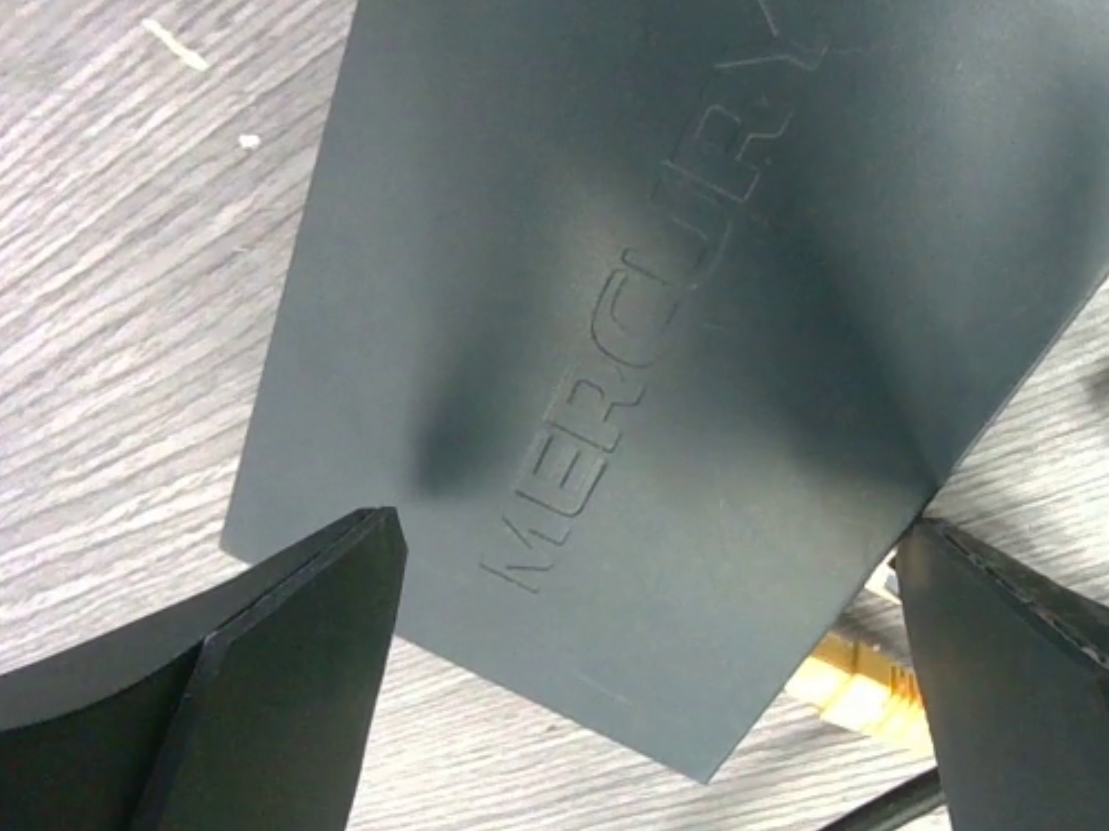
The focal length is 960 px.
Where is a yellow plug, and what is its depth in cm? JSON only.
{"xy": [850, 683], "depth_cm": 17.2}
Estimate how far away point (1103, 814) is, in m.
0.082
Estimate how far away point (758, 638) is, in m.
0.160
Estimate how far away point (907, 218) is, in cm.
12.0
